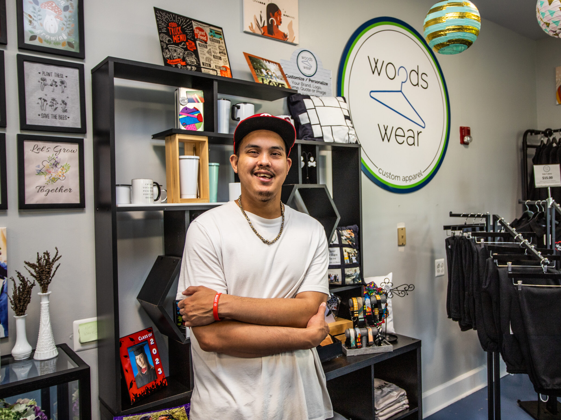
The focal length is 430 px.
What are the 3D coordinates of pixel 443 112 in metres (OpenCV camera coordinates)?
(1.24, -0.74, 3.25)

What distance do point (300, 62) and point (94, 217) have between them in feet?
4.56

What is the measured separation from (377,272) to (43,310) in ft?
6.39

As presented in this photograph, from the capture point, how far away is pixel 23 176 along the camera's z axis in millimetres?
1552

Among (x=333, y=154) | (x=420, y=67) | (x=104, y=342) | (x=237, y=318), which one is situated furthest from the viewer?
(x=420, y=67)

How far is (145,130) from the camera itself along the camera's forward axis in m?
1.85

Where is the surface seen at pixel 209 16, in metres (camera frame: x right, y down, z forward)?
(-0.34, -0.92, 2.04)

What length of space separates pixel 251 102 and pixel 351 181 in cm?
67

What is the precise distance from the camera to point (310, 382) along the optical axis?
137 cm

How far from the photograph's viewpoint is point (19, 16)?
5.09 ft

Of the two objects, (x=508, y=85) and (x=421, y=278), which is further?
(x=508, y=85)

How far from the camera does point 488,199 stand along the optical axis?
12.1 ft

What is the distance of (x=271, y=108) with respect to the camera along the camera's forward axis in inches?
88.7

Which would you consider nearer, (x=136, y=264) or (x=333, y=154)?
(x=136, y=264)

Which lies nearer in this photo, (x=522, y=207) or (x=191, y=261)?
(x=191, y=261)

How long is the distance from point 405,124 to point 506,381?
2.28 metres

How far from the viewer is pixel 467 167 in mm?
3458

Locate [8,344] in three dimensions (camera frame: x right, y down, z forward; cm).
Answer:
(-97, 48, 153)

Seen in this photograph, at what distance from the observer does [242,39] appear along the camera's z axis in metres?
2.16

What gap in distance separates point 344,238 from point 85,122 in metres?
1.29

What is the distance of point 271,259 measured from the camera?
4.42ft

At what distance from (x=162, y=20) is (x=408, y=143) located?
1883mm

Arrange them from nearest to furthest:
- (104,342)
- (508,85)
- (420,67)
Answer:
1. (104,342)
2. (420,67)
3. (508,85)
